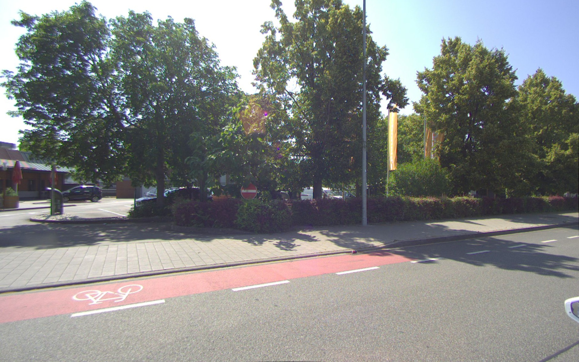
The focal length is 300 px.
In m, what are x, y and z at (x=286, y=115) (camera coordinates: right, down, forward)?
(-0.20, -2.82, 12.96)

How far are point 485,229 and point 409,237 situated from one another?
13.7 ft

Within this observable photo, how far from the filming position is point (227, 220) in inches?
388

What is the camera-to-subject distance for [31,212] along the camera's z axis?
17.1 metres

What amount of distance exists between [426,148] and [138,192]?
40.7 meters

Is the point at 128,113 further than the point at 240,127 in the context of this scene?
Yes

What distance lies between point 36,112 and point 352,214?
1524 cm

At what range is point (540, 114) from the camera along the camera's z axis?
24390mm

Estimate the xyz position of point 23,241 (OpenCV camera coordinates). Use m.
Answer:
(-6.89, 1.44, 7.62)

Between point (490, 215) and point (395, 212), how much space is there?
6.08 metres

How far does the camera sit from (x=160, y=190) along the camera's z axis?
1672cm

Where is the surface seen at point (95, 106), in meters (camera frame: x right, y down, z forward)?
(-10.28, -3.87, 15.55)

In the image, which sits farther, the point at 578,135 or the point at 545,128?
the point at 545,128

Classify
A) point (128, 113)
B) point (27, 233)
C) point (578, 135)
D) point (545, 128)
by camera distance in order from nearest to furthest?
point (27, 233) < point (128, 113) < point (578, 135) < point (545, 128)

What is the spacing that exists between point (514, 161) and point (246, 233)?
16.6 meters

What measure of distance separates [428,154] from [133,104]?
17942 millimetres

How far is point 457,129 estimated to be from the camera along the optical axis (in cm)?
1879

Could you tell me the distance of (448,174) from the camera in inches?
699

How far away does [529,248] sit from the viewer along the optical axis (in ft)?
25.6

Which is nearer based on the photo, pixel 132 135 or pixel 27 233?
pixel 27 233

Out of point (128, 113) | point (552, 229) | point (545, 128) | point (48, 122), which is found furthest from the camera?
point (545, 128)

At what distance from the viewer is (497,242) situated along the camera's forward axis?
8.72m

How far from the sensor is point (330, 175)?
12932mm
